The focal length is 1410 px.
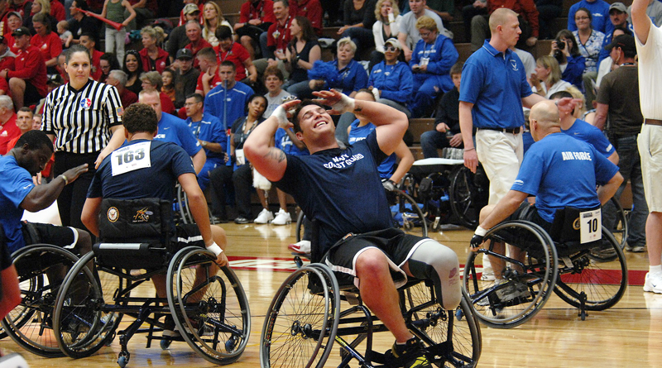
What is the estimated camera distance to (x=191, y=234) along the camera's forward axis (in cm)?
660

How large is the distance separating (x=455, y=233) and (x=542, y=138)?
554cm

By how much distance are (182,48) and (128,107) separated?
43.2 ft

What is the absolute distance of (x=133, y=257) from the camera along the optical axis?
601cm

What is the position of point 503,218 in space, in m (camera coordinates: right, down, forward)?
(0.88, 0.18, 7.20)

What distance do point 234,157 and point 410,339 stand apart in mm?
11015

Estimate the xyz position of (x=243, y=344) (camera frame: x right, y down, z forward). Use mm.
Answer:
(-400, 736, 6449)

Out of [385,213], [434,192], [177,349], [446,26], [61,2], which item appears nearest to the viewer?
[385,213]

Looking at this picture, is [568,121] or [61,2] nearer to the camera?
[568,121]

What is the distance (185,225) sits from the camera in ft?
21.9

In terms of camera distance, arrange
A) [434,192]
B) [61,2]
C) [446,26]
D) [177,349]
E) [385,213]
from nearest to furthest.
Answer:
[385,213]
[177,349]
[434,192]
[446,26]
[61,2]

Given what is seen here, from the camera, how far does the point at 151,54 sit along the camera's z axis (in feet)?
65.3

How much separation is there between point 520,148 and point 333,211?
12.0ft

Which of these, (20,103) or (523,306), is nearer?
(523,306)

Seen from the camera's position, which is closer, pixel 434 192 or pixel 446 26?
pixel 434 192

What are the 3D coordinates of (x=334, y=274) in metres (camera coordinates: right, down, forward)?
(0.01, 0.34, 5.33)

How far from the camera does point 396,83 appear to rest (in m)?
15.2

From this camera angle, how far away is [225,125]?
16.7 metres

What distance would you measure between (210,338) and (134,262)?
1.15 metres

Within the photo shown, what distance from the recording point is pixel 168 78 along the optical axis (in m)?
18.5

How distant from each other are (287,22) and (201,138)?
2643 millimetres

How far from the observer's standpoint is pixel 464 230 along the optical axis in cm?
1368

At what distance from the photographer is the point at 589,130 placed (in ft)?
31.4
